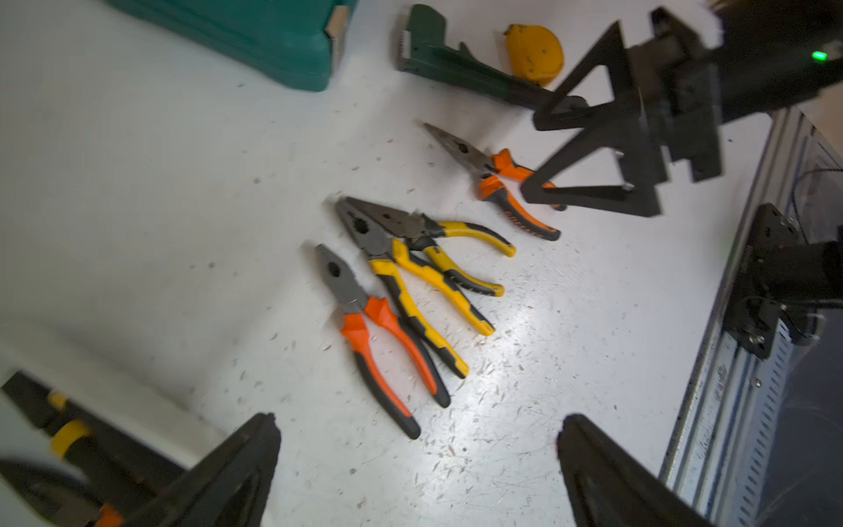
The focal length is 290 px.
Relative to where the gripper currently aims, the pliers at 487,167 lies 6 centimeters to the right and 4 centimeters up.
Depth-wise, along the approach, the pliers at 487,167 lies in front of the fingers by 23 centimeters.
